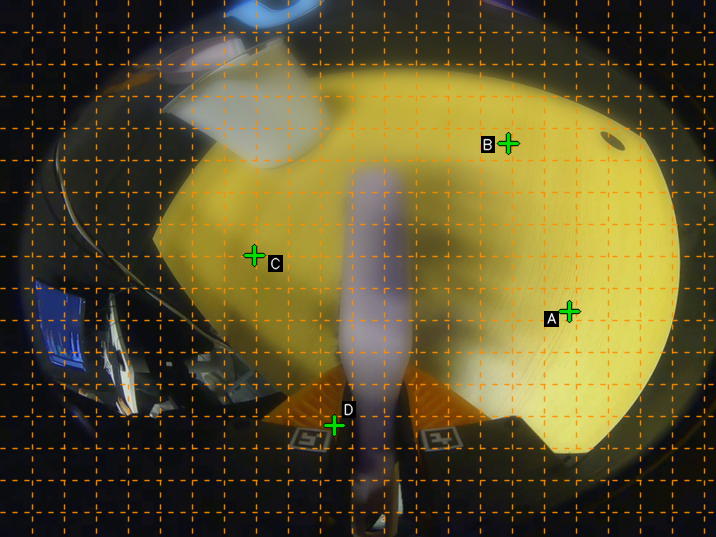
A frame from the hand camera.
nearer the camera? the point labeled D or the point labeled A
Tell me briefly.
Looks like the point labeled D.

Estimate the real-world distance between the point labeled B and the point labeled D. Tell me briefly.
Approximately 11.4 inches.

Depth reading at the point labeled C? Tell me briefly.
Roughly 9.1 inches from the viewpoint.

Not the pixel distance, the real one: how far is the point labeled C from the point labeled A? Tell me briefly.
Around 12.0 inches.

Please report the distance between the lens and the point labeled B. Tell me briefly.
Roughly 6.8 inches from the viewpoint.

